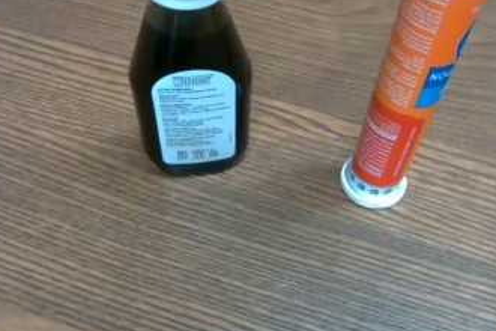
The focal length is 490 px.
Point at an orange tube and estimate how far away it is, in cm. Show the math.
Position in the image: (417, 60)
Endpoints: (384, 61), (445, 87)
Apparent span = √((445 - 384)² + (87 - 61)²) = 66 px
Physical span ≈ 2.6 cm
Distance = focal length · physical span / apparent span = 490 · 2.6 / 66 = 19.3 cm
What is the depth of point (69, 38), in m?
0.295
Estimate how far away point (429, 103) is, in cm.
19.5
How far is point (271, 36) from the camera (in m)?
0.317
